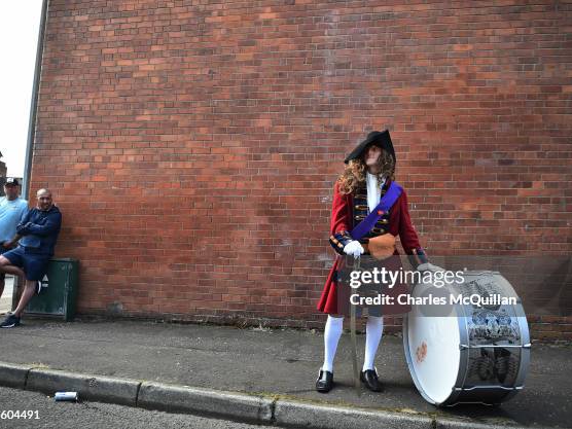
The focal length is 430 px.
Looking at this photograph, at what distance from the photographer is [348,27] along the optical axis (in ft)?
17.4

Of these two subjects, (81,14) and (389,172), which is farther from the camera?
(81,14)

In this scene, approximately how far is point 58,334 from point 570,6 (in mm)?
6932

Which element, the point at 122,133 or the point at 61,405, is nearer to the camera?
the point at 61,405

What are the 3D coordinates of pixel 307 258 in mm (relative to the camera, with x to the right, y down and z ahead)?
(254, 533, 5179)

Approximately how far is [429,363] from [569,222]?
3.01 metres

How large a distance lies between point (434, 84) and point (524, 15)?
128cm

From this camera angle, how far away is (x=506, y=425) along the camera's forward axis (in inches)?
108

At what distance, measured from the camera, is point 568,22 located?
4973 millimetres

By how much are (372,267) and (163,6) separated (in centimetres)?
460

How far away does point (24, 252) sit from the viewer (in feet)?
17.6

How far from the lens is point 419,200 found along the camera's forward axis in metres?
5.05

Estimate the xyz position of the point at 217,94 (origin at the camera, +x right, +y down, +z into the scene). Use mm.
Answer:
(-878, -1544, 5501)

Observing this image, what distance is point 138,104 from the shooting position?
5653mm

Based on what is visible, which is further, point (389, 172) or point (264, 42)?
point (264, 42)

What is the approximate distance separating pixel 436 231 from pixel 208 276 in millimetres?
2791

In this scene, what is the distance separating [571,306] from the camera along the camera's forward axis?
15.7 feet

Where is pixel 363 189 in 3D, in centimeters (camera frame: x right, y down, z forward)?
(61, -19, 339)

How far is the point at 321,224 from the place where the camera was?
5177 mm

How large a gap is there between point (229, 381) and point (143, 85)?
402 centimetres

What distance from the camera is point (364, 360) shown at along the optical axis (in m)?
3.66
